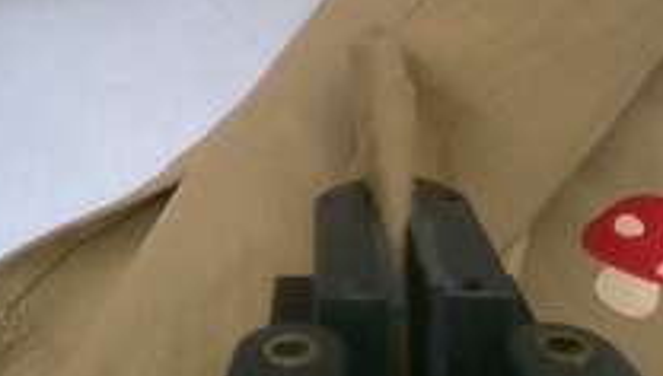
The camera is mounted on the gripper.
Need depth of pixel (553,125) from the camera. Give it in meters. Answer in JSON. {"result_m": 0.123}
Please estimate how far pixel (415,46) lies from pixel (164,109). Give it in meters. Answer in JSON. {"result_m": 0.091}
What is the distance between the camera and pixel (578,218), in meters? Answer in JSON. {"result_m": 0.145}
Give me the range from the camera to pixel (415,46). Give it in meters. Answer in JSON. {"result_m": 0.117}
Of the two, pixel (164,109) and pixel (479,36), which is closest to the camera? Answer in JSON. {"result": "pixel (479,36)"}
